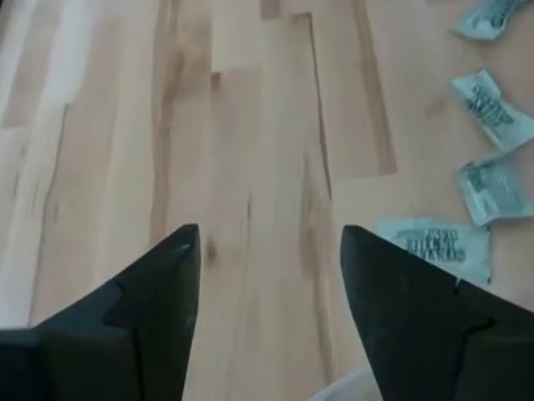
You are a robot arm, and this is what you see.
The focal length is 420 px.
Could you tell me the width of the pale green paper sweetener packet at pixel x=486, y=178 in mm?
32 mm
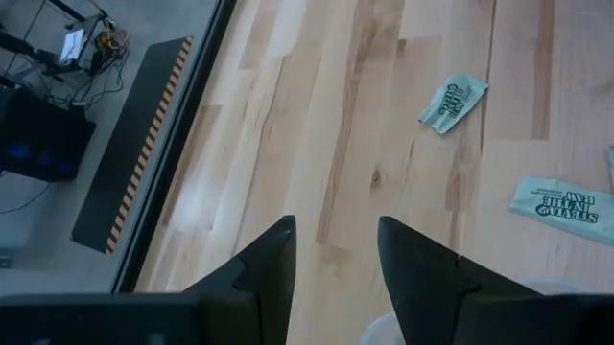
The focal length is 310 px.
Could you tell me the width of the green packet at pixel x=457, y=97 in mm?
33 mm
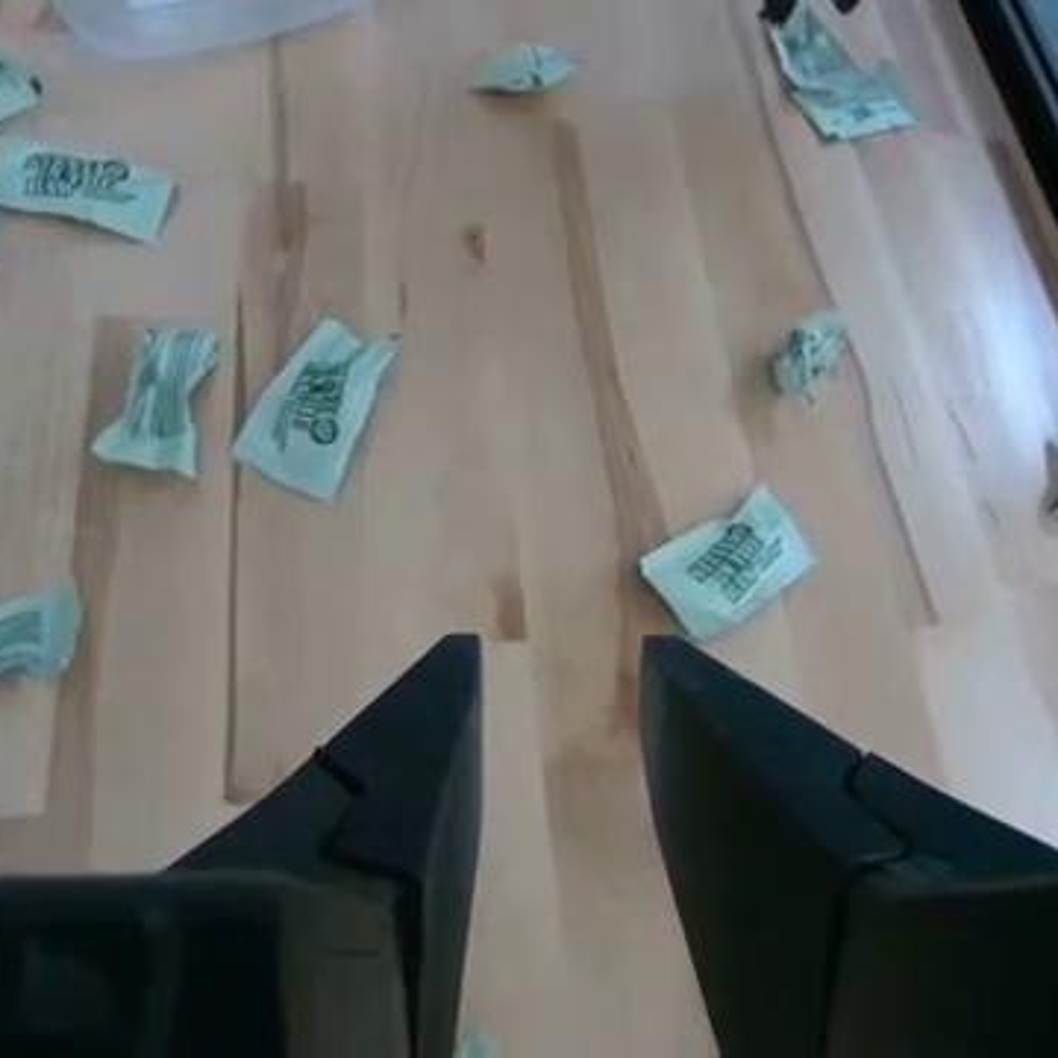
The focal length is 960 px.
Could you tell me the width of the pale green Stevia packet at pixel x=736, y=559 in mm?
32 mm
